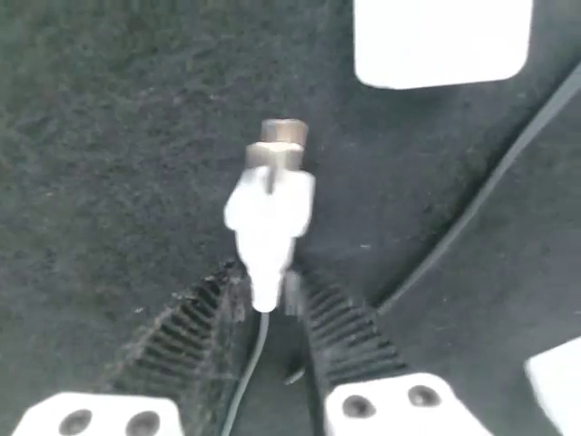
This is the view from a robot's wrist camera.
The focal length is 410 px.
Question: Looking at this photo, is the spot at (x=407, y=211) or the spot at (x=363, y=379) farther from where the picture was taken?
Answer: the spot at (x=407, y=211)

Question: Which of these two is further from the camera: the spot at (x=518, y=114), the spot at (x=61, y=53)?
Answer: the spot at (x=518, y=114)

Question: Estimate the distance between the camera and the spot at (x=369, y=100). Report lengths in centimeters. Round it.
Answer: approximately 10 cm

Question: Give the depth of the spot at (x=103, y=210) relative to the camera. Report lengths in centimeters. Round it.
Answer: approximately 11 cm

